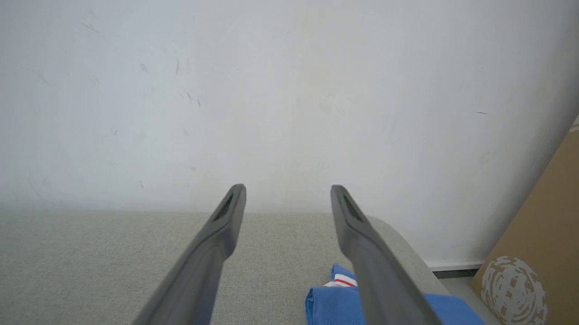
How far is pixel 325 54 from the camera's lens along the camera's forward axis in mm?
427

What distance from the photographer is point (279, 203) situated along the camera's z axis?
1.881 feet

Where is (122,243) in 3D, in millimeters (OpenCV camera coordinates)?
(-251, 125, 333)

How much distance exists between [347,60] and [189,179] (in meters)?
0.431

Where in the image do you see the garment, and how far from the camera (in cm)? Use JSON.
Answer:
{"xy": [329, 307], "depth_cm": 24.2}

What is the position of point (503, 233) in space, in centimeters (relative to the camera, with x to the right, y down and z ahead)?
(64.4, 21.4, 63.6)

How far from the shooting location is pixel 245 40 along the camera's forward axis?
40.8 centimetres

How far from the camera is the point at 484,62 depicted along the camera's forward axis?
45.0cm

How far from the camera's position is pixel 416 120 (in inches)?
19.62

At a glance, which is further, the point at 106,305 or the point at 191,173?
the point at 191,173

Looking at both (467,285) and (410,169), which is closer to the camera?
(410,169)

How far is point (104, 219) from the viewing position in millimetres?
393

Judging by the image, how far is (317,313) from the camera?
0.780 feet

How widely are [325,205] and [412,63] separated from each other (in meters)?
0.378

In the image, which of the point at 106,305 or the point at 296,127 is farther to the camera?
the point at 296,127

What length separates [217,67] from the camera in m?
0.424

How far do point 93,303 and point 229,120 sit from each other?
0.350 m

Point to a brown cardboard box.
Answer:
[538,234]

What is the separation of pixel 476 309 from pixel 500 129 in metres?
0.552
